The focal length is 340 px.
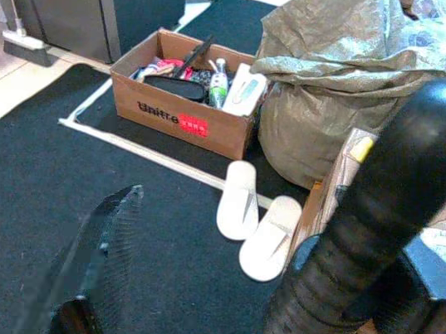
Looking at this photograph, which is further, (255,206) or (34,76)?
(34,76)

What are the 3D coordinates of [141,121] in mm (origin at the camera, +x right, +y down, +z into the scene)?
(-264, -148, 1077)

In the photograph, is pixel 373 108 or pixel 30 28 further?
pixel 30 28

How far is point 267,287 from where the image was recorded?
0.793 meters

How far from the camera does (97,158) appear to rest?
0.990m

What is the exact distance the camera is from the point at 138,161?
99.3cm

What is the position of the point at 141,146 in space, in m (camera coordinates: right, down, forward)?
(-0.251, -0.065, 1.036)

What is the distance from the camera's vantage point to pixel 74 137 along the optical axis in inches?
40.81

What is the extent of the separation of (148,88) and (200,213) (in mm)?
386

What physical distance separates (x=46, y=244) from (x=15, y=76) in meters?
0.759

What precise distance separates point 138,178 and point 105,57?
2.020ft

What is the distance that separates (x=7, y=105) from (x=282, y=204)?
966mm

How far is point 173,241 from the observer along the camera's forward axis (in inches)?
33.20

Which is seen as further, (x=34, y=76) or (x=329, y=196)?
(x=34, y=76)

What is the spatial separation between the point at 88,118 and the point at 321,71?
0.746 m

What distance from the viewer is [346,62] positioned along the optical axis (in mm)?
755

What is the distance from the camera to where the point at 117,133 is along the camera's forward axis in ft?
3.490

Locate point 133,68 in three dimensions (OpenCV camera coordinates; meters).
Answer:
(-0.299, -0.330, 1.105)

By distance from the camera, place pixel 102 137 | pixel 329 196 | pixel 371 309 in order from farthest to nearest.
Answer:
1. pixel 102 137
2. pixel 329 196
3. pixel 371 309

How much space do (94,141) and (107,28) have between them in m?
0.452

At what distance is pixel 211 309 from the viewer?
2.469ft

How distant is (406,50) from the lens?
691mm

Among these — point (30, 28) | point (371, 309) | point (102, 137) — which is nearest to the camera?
point (371, 309)
